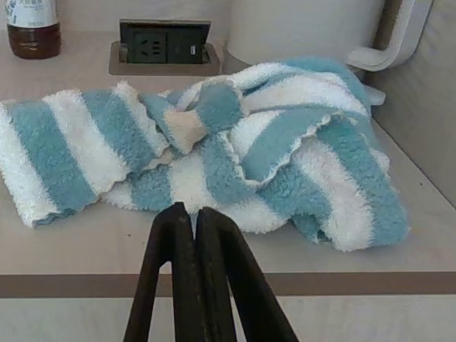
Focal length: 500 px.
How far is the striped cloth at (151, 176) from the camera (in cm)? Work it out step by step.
Physical size ≈ 26.8 cm
Edges: (12, 195), (378, 147)
Apparent size = sqrt((378 - 12)^2 + (195 - 147)^2) = 369 px
Distance from the camera = focal length * physical size / apparent size = 500 * 26.8 / 369 = 36.3 cm
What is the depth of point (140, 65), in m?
0.662
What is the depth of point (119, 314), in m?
0.356
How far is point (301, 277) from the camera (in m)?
0.341
